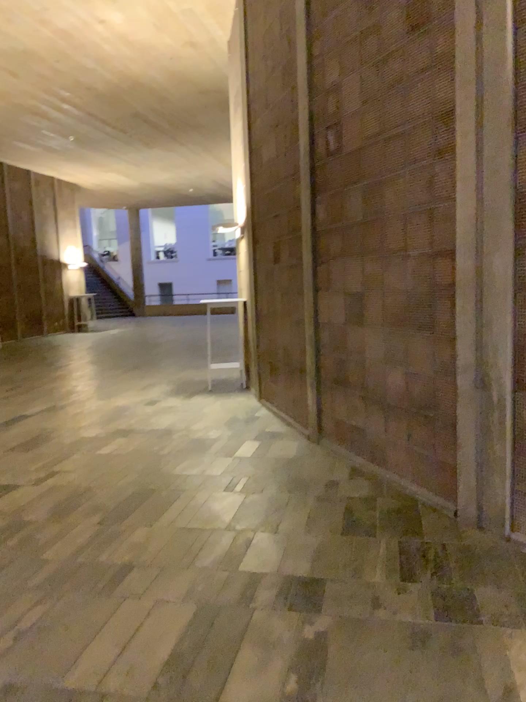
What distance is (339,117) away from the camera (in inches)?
172

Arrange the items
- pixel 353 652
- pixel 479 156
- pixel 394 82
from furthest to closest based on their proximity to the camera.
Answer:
1. pixel 394 82
2. pixel 479 156
3. pixel 353 652

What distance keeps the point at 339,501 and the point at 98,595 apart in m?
1.61

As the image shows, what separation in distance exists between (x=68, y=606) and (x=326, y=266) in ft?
10.3

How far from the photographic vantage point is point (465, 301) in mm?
3166

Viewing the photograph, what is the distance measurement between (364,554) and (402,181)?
7.36 feet

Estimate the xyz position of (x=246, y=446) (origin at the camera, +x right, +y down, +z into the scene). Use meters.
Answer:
(-0.13, 0.88, 4.95)

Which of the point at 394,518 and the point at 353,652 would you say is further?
the point at 394,518

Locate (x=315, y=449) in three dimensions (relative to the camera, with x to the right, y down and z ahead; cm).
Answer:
(44, 88, 483)

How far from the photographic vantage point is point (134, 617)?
2.52 meters

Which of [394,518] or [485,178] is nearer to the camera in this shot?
[485,178]

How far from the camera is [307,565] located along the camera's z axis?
291 cm

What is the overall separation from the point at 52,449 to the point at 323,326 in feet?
8.33

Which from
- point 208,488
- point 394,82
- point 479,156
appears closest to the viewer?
point 479,156

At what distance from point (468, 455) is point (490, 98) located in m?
1.88

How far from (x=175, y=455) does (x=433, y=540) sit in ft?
7.60

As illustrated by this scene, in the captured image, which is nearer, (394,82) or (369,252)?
(394,82)

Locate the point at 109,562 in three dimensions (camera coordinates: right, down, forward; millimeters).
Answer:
(-788, 1132, 3023)

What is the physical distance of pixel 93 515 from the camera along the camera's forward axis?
11.9 feet

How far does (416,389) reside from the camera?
3719mm

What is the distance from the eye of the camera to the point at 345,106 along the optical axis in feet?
14.0

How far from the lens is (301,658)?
2.20 meters

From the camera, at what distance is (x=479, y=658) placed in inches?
85.6
